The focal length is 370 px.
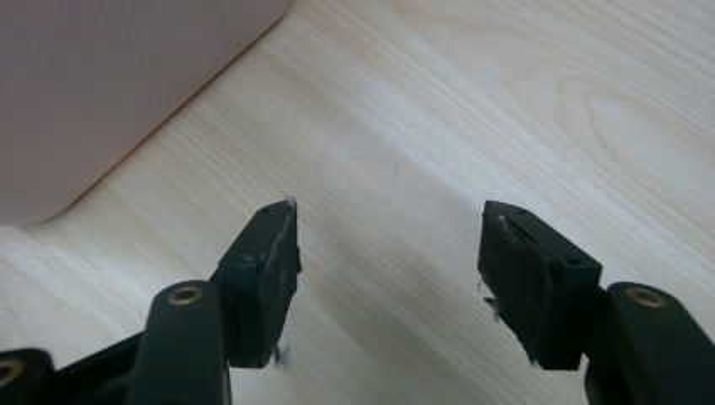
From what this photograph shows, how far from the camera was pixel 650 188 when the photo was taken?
0.139 m

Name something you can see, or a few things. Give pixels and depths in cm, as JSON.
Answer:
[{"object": "pink box", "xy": [108, 93], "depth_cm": 11.3}, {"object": "table", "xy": [521, 108], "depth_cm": 14.7}]

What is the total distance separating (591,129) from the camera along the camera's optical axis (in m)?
0.145

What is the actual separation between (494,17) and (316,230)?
0.395ft

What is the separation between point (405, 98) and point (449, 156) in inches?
1.15

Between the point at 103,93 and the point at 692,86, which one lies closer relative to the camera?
the point at 103,93

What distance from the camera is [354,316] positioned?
4.89 inches

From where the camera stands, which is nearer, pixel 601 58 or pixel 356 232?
pixel 356 232

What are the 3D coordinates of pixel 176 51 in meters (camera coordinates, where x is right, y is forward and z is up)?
(-0.061, 0.123, 0.051)

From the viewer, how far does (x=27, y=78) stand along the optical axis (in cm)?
9.3

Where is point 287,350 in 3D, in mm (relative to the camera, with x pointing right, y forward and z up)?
(-23, 121, -49)

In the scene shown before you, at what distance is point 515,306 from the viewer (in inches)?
3.23

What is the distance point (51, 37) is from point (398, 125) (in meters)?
0.107

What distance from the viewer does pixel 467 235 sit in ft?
0.435

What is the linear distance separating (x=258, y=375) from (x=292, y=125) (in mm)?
90

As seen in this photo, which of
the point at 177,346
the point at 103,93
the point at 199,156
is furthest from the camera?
the point at 199,156

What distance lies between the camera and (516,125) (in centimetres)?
14.5

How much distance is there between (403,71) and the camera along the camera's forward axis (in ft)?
0.493
